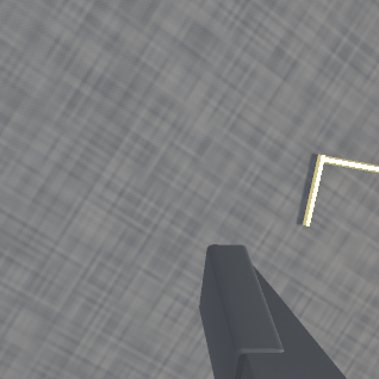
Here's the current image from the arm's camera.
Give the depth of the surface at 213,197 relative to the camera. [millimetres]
239 mm
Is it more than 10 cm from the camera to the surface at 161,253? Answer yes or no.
yes
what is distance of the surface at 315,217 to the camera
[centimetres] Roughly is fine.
25 cm
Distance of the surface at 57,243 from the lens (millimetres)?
222 mm
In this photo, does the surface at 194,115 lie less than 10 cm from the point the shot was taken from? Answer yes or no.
no
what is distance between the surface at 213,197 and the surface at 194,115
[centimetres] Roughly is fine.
3 cm
